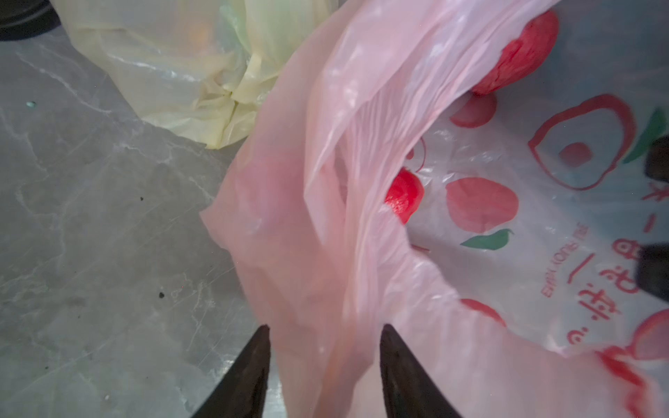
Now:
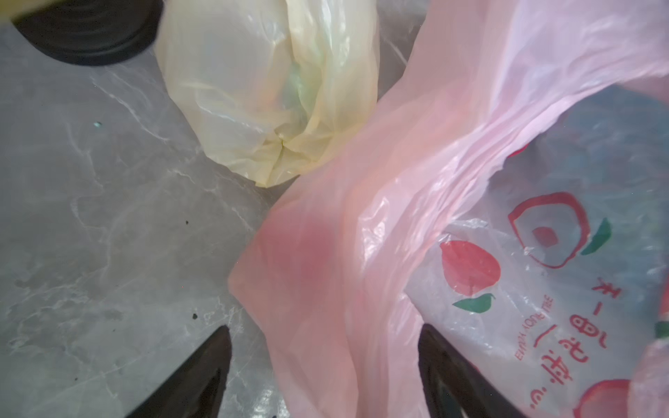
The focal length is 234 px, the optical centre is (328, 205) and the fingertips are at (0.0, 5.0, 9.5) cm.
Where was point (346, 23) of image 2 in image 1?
out of view
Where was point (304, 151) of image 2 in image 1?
[253, 100]
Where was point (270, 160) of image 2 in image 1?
[219, 118]
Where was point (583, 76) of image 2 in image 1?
out of view
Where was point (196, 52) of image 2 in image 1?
out of view
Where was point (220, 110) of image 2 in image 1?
[137, 58]
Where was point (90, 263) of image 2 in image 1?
[44, 252]
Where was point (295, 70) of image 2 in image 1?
[225, 1]
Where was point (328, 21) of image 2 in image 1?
out of view
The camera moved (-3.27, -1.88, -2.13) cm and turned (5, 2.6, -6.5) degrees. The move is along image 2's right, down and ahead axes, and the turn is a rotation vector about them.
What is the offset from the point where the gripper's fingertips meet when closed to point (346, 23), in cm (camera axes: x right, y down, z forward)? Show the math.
Same point in image 1: out of view, so can't triangulate
Depth ~ 13.2 cm
Right of the camera ~ 1.1 cm
Down from the camera ~ -9.6 cm
From the fingertips = (right, down, depth) - fingertips = (1.1, -9.6, 13.2) - (0.0, 5.0, 9.5) = (1.1, -14.6, 3.7) cm
Would the fingertips close on that exact spot? no
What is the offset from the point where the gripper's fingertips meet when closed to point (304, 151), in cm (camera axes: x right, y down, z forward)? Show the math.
Same point in image 1: (253, 100)
Lens distortion: small
Corrected for the turn = (253, 100) rotated by (-5, -2.6, 6.5) degrees = (255, 114)
Disparity in x = 255 - 304 = -49 px
Pixels from centre = 255 - 328 = -73 px
Depth = (focal length * move right - pixels from centre * move ahead) / disparity = (234 * (-3.27) - (-73) * (-2.13)) / (-49) = (-765.18 - 155.49) / (-49) = -920.67 / (-49) = 18.8 cm
Right of the camera ~ -1.9 cm
Down from the camera ~ -4.1 cm
From the fingertips = (right, down, depth) - fingertips = (-1.9, -4.1, 18.8) - (0.0, 5.0, 9.5) = (-1.9, -9.1, 9.3) cm
Would the fingertips close on that exact spot? no
